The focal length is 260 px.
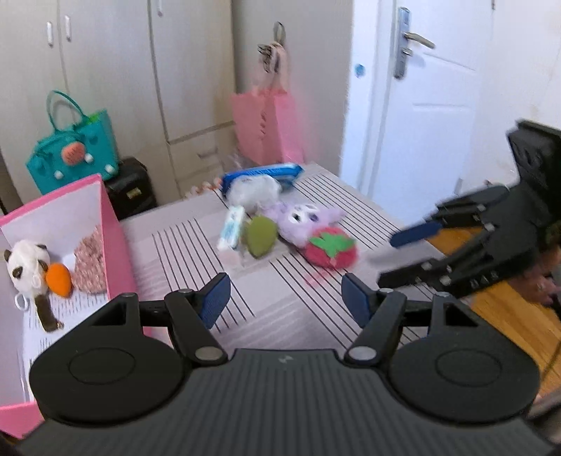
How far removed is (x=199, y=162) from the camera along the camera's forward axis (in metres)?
1.166

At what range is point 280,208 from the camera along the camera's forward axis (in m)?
0.366

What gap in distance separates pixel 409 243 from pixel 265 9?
92.7 cm

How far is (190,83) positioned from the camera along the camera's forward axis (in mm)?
931

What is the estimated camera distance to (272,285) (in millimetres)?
300

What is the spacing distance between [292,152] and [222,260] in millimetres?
600

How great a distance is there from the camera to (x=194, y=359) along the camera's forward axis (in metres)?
0.057

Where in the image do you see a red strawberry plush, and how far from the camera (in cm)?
[331,247], 30.2 cm

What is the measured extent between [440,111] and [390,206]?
0.435 m

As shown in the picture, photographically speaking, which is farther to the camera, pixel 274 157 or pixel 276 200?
pixel 274 157

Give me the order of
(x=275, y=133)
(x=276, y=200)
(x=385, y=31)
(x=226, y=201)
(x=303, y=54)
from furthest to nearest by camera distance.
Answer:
1. (x=275, y=133)
2. (x=303, y=54)
3. (x=385, y=31)
4. (x=226, y=201)
5. (x=276, y=200)

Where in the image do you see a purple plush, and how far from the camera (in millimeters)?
[305,219], 338 millimeters

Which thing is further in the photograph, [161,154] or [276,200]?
[161,154]

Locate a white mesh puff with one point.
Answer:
[254, 189]

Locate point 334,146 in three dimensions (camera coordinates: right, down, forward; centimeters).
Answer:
(14.6, -19.9, 72.0)

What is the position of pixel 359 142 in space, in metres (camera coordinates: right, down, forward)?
(0.217, -0.210, 0.709)

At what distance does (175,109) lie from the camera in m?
0.954

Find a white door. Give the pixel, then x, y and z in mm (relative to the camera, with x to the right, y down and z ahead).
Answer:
[421, 105], at (469, -377, 746)

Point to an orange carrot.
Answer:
[60, 279]

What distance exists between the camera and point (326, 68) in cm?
62.4

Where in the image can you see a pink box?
[112,225]

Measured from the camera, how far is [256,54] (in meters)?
0.881

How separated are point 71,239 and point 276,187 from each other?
0.325 meters
